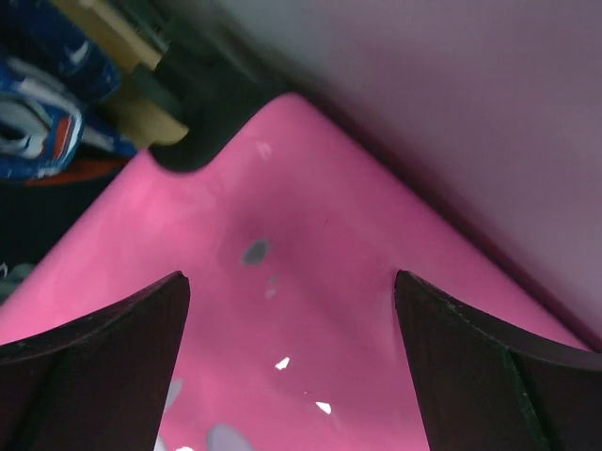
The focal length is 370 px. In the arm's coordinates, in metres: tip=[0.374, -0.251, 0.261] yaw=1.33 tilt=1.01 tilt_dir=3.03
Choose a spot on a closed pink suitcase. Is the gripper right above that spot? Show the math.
Closed pink suitcase: pixel (310, 236)
Spot straight below the gripper: (303, 278)
Gap right in the picture ~ 0.003 m
Gap up in the picture ~ 0.019 m
Picture right, in the arm's axes = (cos(yaw), sin(yaw)) = (cos(1.33), sin(1.33)) = (0.238, 0.971)
Picture up, in the arm's axes = (-sin(yaw), cos(yaw)) = (-0.971, 0.238)
Move = gap right * picture right + gap up * picture up = 0.003 * (0.238, 0.971) + 0.019 * (-0.971, 0.238) = (-0.018, 0.007) m
Target = tip + move = (0.374, -0.251) + (-0.018, 0.007) = (0.356, -0.244) m
Distance to move = sqrt((-0.018)**2 + 0.007**2) = 0.019 m
Lined up (within 0.02 m)? 0.019 < 0.02, so yes
